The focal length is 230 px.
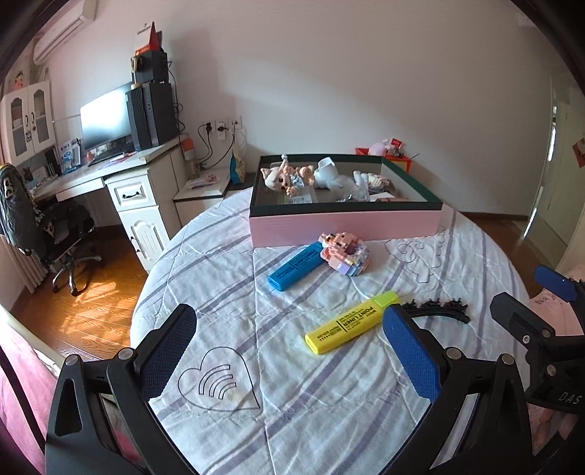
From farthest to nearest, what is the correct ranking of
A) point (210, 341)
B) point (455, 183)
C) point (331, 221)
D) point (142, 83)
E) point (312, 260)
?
point (455, 183), point (142, 83), point (331, 221), point (312, 260), point (210, 341)

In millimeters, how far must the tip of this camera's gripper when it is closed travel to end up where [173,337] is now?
69

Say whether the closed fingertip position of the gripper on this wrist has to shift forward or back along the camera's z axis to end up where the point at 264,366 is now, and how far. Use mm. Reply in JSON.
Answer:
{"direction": "forward", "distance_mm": 29}

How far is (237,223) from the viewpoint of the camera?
0.334m

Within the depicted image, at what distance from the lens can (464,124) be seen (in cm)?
116.1

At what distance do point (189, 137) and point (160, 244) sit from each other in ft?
2.278

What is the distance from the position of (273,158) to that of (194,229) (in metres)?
0.222

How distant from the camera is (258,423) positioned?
0.392 ft

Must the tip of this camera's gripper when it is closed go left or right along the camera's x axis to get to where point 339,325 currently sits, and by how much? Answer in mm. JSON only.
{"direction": "right", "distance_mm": 44}

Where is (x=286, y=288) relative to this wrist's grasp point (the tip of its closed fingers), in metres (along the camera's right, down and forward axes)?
(-0.001, 0.014, 0.099)

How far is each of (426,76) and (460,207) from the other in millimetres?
1195

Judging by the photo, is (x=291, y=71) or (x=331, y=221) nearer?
(x=331, y=221)

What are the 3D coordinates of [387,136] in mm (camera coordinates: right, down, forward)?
(660, -692, 1275)

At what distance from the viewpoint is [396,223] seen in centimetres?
27.8

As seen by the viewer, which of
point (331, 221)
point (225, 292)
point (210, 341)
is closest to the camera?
point (210, 341)

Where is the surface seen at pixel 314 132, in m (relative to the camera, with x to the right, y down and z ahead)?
(0.165, -0.667, 1.268)

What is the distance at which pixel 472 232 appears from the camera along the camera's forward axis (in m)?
0.291

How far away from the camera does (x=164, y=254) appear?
10.98 inches

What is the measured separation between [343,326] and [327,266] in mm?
89

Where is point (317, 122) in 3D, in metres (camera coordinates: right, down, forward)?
(0.181, -0.723, 1.231)

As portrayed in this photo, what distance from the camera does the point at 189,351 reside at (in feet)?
0.547

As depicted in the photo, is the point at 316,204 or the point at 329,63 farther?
the point at 329,63

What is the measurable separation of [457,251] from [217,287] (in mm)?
326

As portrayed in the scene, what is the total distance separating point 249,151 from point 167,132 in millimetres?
530

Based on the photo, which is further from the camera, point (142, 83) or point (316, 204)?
point (142, 83)

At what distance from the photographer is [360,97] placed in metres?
1.131

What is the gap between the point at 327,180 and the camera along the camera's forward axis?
392 millimetres
